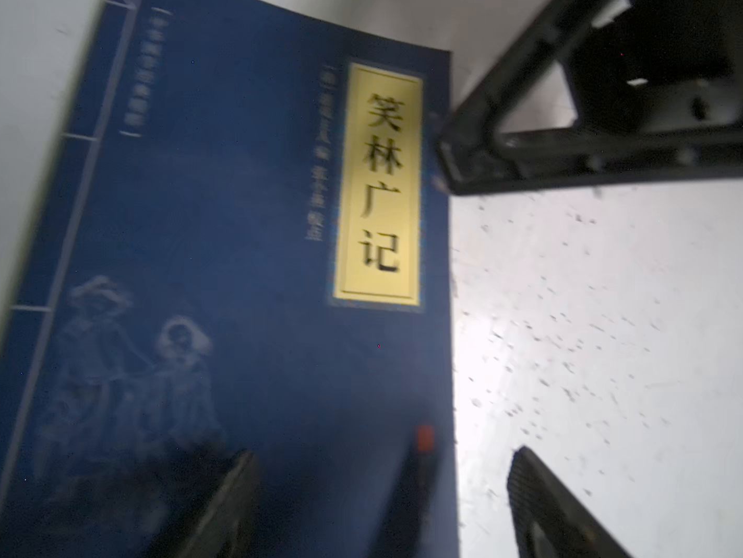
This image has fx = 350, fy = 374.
Q1. Should a hand pushing the angled navy book toward the gripper rest on its left side, camera's view?
A1. yes

Q2. If a tool sits on the left side of the angled navy book in the camera's view and pushes it sideways, will the angled navy book move away from the gripper?
A2. no

